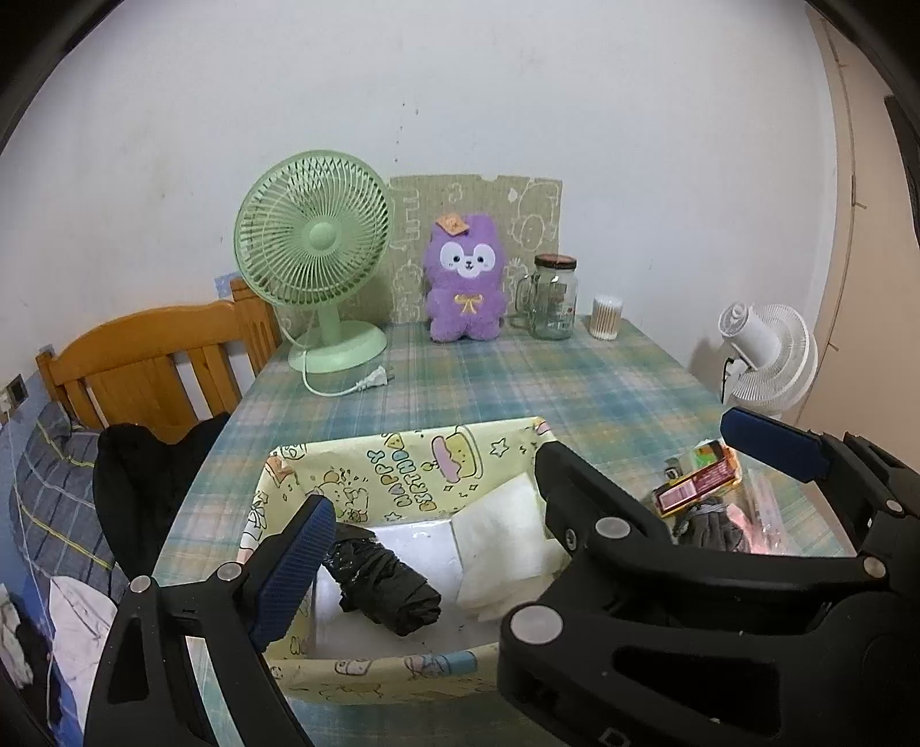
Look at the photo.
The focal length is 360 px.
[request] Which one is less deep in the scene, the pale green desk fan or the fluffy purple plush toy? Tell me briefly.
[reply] The pale green desk fan is nearer the lens.
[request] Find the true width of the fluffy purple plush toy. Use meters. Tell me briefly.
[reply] That'd be about 0.12 meters.
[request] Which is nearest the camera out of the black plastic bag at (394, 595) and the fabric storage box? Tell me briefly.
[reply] The black plastic bag.
